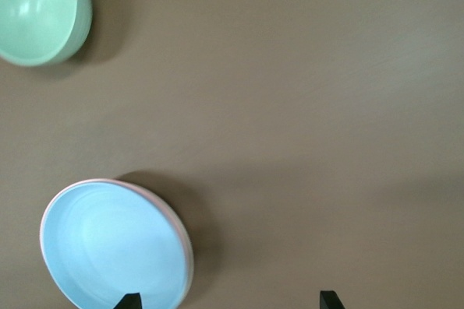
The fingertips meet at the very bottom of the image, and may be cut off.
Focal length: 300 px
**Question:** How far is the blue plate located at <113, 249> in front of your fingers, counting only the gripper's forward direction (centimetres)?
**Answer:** Approximately 23.0 centimetres.

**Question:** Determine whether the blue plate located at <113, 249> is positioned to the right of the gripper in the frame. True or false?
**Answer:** false

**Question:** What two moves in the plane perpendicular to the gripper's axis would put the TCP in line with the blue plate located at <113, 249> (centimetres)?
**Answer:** Left 16.9 centimetres, down 4.8 centimetres.

